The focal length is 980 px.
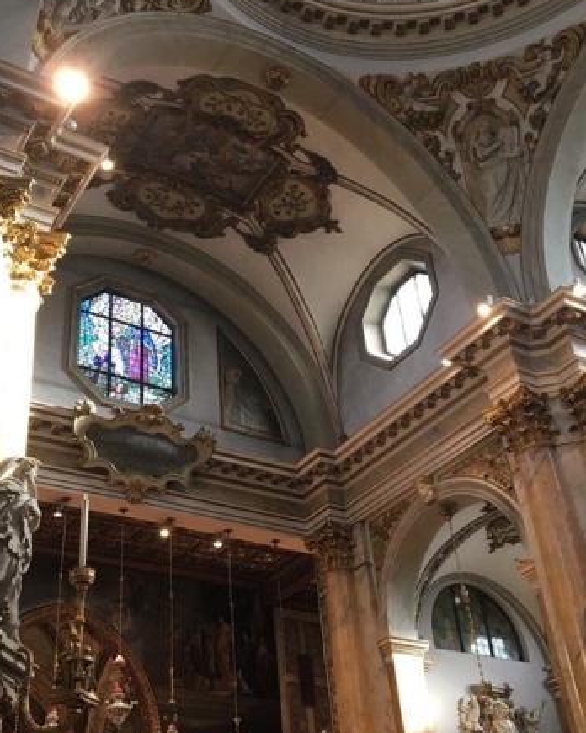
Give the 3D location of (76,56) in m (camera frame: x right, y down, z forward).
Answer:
(-2.36, -3.39, 10.55)

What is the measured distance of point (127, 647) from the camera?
15.5 m

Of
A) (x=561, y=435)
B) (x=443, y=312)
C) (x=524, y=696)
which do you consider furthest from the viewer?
(x=524, y=696)

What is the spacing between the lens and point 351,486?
1467cm

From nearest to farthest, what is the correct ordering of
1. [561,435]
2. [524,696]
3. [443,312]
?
[561,435]
[443,312]
[524,696]

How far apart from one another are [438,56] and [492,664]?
10266 millimetres

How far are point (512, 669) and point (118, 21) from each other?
12758 millimetres

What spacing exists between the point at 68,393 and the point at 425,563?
5.71 meters

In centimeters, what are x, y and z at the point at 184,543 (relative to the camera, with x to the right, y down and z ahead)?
(-176, 286, 1590)

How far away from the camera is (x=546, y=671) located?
18.0 m

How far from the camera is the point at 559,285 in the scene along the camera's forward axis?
12252mm

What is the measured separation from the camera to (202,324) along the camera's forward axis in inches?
629

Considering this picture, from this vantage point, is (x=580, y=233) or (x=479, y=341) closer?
(x=479, y=341)

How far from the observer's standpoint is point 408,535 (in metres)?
13.7

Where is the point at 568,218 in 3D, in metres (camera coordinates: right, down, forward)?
(3.63, -1.96, 13.04)

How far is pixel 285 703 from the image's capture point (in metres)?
16.2

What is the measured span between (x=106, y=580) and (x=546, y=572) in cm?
785

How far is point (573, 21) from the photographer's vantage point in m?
12.6

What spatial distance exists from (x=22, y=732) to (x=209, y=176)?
11788mm

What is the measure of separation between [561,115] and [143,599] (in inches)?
389

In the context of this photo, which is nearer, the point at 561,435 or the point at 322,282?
the point at 561,435

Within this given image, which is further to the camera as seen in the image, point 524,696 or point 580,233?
point 524,696

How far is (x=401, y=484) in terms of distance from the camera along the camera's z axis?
13.7 m
